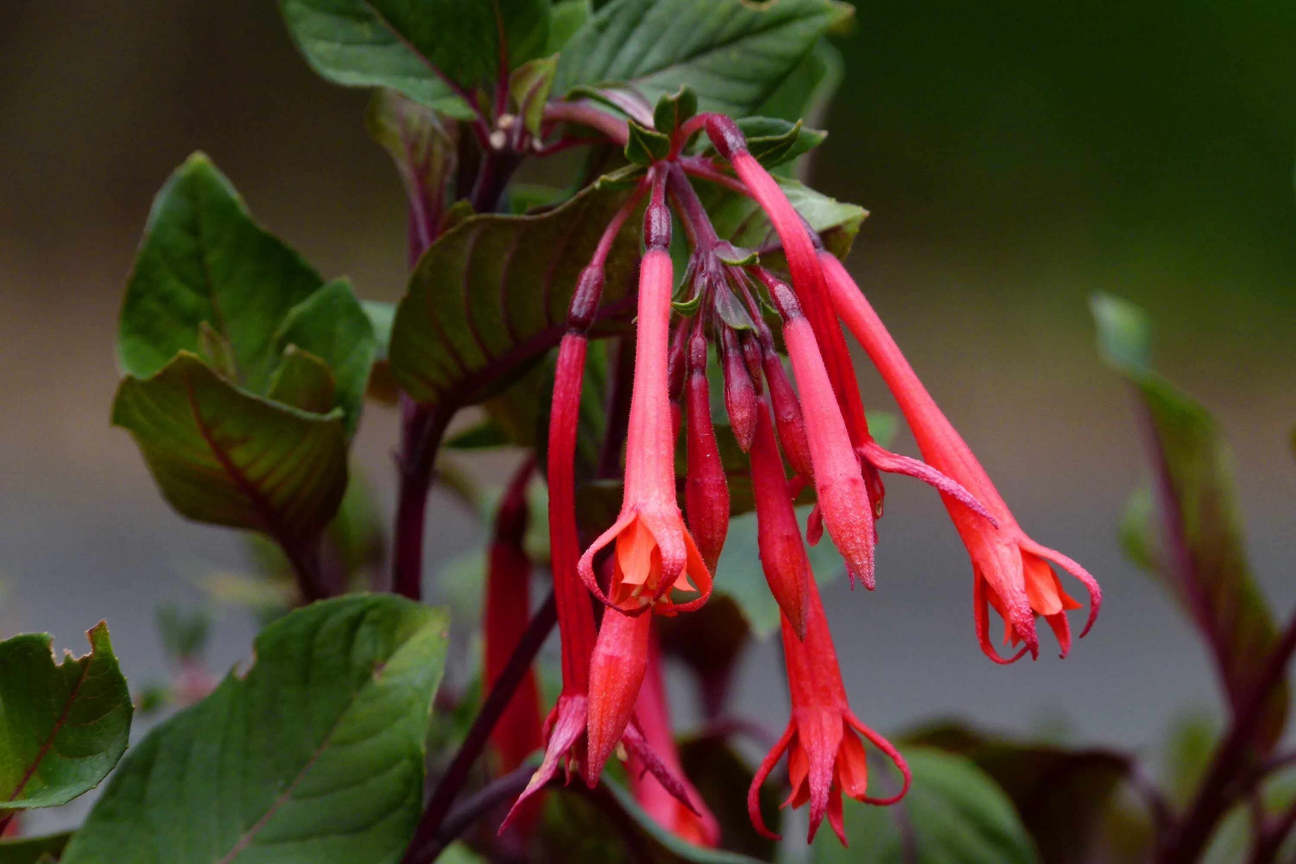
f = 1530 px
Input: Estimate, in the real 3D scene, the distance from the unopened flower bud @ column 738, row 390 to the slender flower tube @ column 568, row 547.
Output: 2.8 centimetres
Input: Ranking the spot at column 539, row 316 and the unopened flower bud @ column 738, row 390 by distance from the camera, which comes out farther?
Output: the spot at column 539, row 316
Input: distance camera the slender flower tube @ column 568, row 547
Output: 18.2 centimetres
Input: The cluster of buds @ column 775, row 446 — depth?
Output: 17.9 centimetres
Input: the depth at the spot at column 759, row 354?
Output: 17.8 centimetres
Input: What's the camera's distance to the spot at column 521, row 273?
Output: 20.6 centimetres
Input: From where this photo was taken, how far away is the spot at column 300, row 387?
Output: 22.4 centimetres
